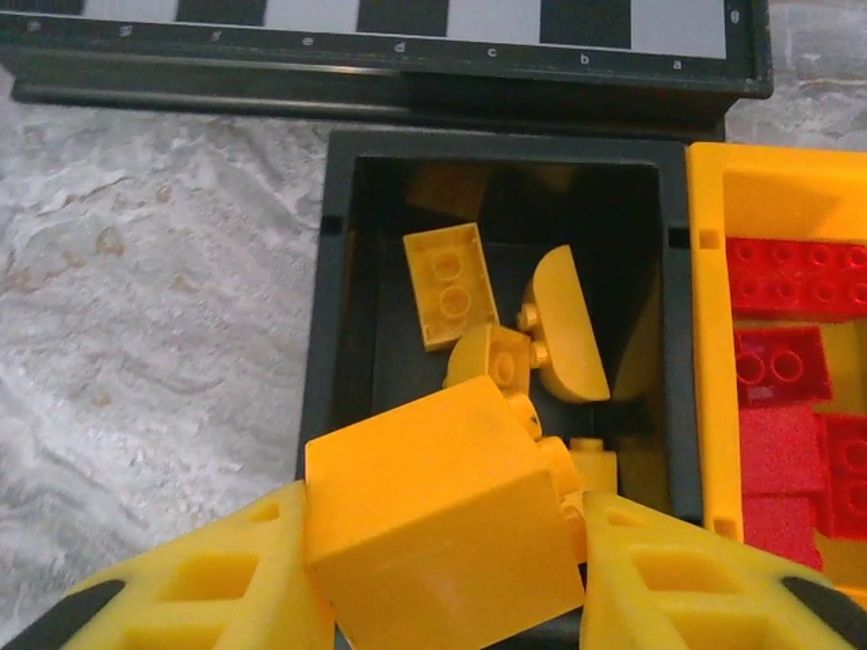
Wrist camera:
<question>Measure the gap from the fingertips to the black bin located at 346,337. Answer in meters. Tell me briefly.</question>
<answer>I estimate 0.093 meters.</answer>
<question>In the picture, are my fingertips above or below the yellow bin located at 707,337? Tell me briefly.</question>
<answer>In the picture, the fingertips are below the yellow bin located at 707,337.</answer>
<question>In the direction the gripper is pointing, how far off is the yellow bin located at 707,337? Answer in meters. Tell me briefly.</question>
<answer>That'd be 0.078 meters.</answer>
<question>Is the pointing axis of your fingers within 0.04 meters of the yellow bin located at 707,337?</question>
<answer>No</answer>
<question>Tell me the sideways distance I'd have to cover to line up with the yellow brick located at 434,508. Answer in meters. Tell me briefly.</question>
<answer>That's 0.002 meters to the left.</answer>
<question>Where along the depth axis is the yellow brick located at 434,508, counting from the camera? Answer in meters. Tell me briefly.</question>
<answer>0.076 meters or so.</answer>
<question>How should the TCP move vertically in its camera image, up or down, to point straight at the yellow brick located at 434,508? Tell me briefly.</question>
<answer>Direction: up.</answer>
